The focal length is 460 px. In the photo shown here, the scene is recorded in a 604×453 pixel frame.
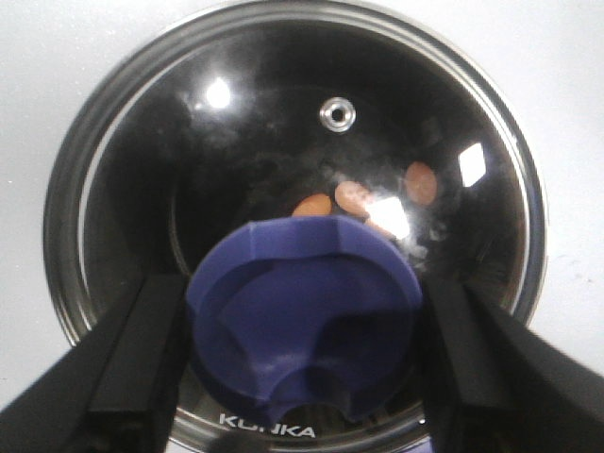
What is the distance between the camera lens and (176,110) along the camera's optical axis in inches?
7.91

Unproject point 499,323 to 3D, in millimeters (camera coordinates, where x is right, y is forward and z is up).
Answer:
(38, 90, -23)

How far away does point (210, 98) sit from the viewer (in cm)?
21.1

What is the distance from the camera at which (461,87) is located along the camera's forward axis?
0.167 metres

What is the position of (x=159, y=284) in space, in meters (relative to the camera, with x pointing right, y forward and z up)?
(-0.032, 0.102, -0.017)

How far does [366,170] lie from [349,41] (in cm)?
9.3

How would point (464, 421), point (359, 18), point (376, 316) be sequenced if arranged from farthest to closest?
point (359, 18), point (376, 316), point (464, 421)

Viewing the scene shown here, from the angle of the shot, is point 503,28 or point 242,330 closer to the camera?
point 242,330

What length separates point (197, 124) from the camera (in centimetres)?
22.8

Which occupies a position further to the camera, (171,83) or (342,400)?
(171,83)

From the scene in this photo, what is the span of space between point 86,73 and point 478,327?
232 mm

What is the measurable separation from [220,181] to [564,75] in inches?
7.75

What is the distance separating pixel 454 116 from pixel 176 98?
0.113 metres

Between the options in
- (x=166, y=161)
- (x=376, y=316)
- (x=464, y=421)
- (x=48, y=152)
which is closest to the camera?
(x=464, y=421)

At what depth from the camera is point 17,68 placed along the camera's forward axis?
244 mm

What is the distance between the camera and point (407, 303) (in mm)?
99

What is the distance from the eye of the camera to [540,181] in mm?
169

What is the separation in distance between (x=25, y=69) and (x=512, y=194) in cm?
24.3

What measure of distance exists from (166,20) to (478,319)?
219mm

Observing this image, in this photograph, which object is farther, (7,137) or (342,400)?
(7,137)

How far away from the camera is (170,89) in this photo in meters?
0.182

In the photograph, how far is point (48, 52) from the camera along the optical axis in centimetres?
24.3

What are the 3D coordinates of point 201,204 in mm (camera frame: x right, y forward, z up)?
(-56, 256, 1)
